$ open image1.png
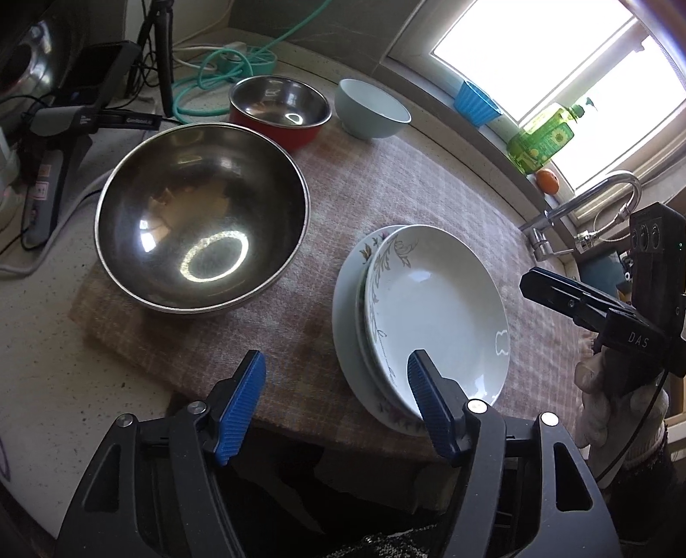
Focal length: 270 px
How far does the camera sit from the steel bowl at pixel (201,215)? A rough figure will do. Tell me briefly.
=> About 0.17 meters from the camera.
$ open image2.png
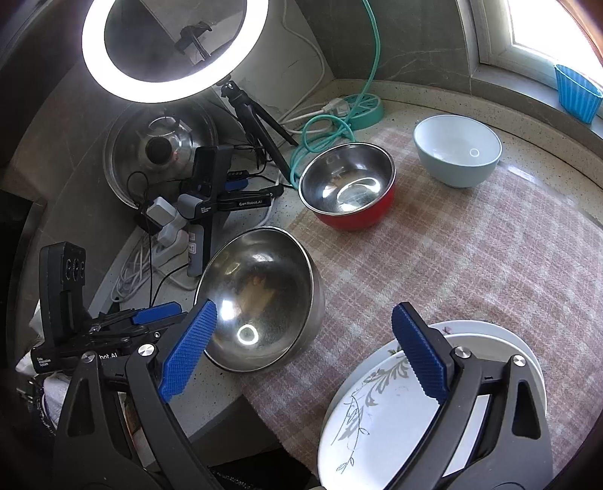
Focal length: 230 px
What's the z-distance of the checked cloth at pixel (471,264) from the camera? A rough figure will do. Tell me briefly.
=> The checked cloth at pixel (471,264) sits about 0.19 meters away.
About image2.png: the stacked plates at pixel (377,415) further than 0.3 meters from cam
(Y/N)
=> N
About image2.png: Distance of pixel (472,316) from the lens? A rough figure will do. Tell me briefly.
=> The depth is 0.17 meters.
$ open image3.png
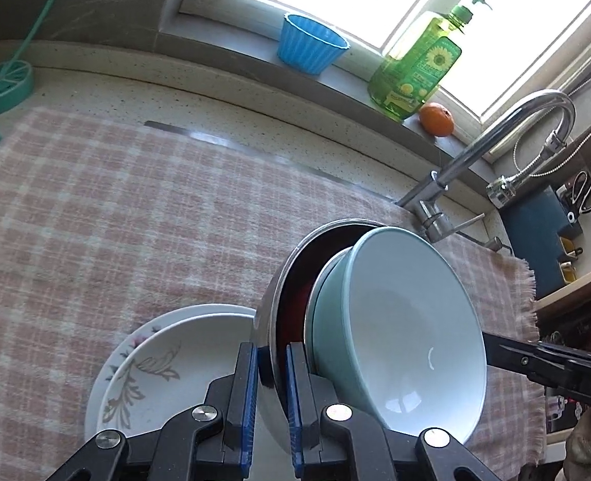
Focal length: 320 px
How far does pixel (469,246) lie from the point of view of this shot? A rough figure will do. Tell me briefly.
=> Roughly 0.53 meters.
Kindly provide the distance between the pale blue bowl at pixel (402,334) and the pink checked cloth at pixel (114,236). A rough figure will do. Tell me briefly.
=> Around 0.24 meters.
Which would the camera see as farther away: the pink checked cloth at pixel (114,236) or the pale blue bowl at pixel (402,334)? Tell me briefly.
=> The pink checked cloth.
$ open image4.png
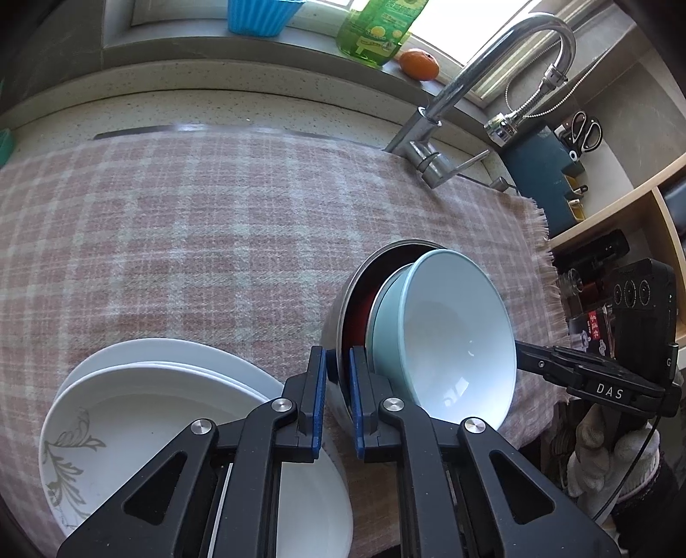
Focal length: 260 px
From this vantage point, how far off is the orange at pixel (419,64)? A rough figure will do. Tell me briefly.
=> Around 0.32 meters.
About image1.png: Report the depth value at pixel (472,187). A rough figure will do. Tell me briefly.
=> 0.50 meters, roughly.
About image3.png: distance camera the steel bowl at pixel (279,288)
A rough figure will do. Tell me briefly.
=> That's 0.12 meters.
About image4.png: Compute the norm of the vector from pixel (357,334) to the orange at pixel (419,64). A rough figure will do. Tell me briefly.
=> About 0.47 meters.
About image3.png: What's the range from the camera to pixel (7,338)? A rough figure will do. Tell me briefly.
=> About 0.16 meters.
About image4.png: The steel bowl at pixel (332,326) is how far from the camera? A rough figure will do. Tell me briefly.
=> About 0.13 meters from the camera.
